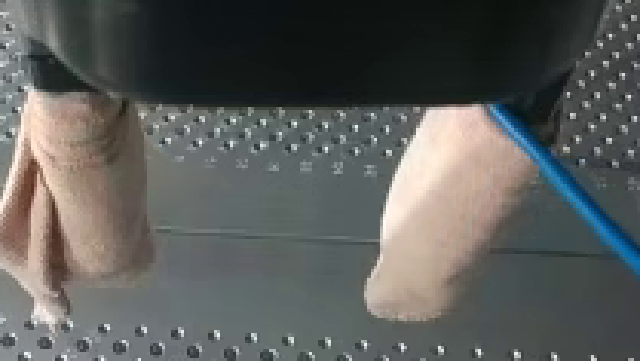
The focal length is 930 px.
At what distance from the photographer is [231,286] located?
51.9cm

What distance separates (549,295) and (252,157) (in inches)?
7.57

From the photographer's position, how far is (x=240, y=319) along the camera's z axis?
19.94 inches

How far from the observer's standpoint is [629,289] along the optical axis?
545 mm

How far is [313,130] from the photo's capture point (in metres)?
0.602

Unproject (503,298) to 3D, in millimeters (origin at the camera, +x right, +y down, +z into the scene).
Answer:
(102, 66, 532)

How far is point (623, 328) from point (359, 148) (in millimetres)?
185

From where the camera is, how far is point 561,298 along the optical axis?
1.760 feet

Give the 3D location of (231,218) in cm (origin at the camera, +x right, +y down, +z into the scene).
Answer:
(-5.3, 2.3, 55.0)

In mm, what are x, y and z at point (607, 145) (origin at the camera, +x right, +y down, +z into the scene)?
(181, -22, 615)

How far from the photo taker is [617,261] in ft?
1.829

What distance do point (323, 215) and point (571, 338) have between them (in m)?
0.152

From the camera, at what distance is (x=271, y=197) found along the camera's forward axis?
0.563 meters

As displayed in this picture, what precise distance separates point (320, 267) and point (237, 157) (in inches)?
3.75

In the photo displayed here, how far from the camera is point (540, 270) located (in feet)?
1.796

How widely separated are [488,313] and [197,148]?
20.2 centimetres

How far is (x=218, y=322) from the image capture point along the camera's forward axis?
504 mm
